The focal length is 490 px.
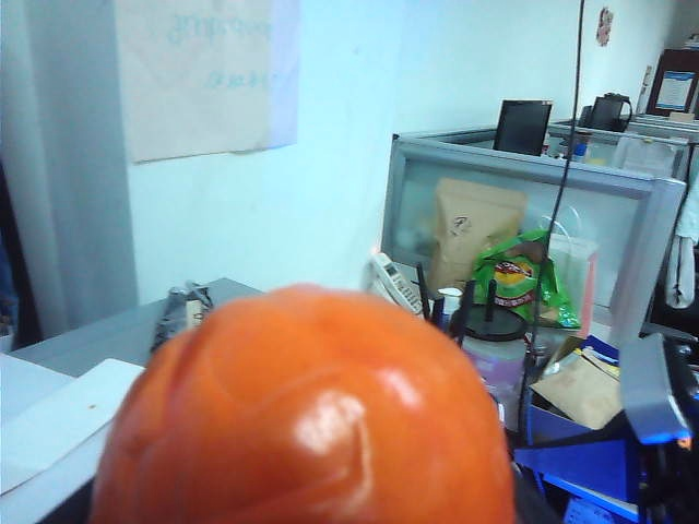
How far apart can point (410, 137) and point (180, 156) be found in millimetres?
719

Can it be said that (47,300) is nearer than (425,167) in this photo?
Yes

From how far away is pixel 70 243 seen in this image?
0.681m

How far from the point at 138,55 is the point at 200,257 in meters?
0.263

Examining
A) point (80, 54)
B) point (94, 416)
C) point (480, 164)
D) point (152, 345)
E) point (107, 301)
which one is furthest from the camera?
point (480, 164)

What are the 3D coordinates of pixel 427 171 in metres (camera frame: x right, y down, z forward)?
(0.165, -0.220, 1.190)

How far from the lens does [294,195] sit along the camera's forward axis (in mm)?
818

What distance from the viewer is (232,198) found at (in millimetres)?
706

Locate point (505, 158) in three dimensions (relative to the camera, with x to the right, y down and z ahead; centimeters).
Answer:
(31.5, -22.6, 107.1)

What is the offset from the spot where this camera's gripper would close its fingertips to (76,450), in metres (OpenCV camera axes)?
(-0.158, 0.073, 0.201)

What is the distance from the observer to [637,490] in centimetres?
30.6

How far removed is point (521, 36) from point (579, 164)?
42.59 inches

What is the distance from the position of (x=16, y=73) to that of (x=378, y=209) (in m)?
0.656

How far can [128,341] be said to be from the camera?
42.0cm

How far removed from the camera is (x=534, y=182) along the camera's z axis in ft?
3.453

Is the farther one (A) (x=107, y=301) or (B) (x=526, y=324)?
(B) (x=526, y=324)

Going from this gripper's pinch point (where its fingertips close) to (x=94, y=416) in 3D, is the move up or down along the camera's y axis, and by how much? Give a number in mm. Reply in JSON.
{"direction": "down", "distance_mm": 61}

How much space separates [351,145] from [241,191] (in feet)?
0.891

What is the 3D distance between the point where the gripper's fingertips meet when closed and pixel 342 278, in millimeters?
913

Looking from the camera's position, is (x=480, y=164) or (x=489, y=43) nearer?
(x=480, y=164)

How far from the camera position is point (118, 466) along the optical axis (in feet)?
0.252

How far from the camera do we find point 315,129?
81.5 centimetres

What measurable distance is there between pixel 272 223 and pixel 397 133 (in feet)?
1.852

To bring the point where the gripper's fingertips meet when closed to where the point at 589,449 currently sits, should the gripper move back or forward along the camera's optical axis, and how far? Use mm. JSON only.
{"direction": "forward", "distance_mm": 219}

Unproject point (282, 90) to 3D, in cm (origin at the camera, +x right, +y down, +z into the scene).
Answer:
(-11.3, -25.6, 73.2)

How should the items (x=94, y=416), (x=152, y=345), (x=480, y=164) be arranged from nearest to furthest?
(x=94, y=416) → (x=152, y=345) → (x=480, y=164)

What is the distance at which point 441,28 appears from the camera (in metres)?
1.367
